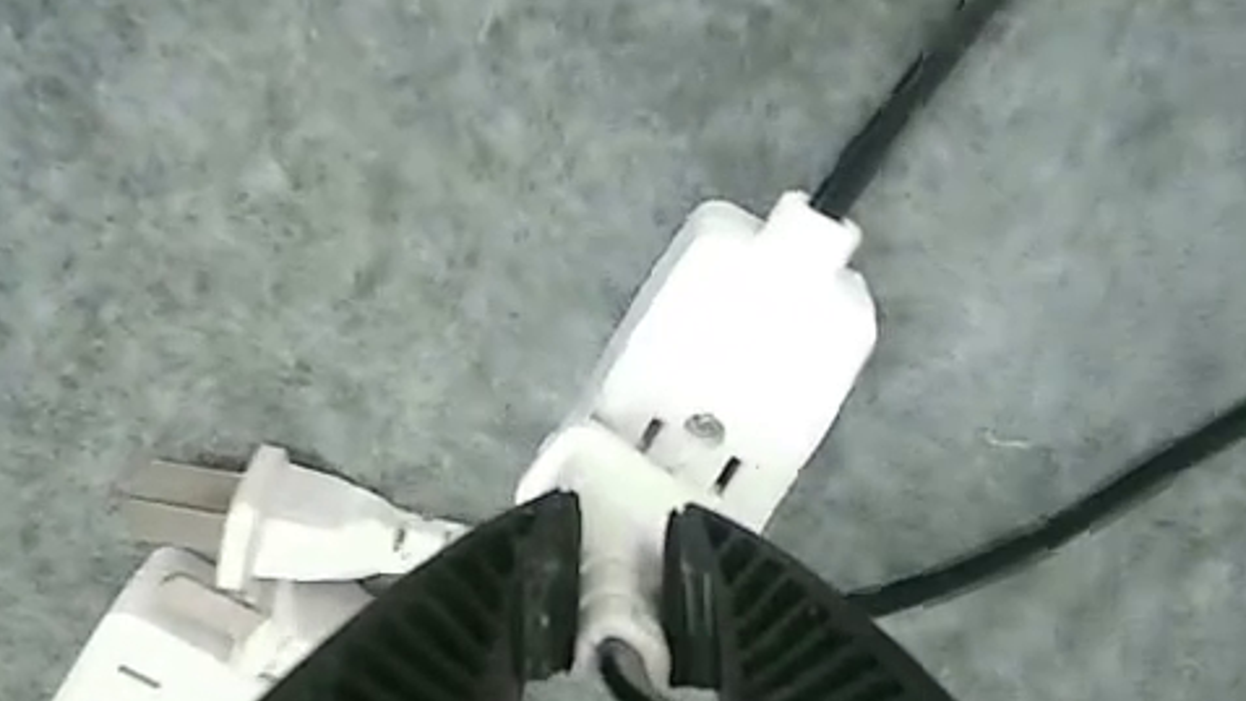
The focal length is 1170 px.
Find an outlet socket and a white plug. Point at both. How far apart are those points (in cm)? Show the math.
Outlet socket: pixel (723, 358), depth ≈ 14.2 cm
White plug: pixel (616, 501), depth ≈ 13.9 cm
Difference across the image ≈ 2.1 cm
Depth difference = 14.2 - 13.9 = 0.3 cm
Straight-line distance = sqrt(difference across the image^2 + depth difference^2) = sqrt(2.1^2 + 0.3^2) = 2.1 cm
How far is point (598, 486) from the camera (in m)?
0.14
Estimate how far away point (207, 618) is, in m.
0.17
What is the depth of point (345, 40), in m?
0.15
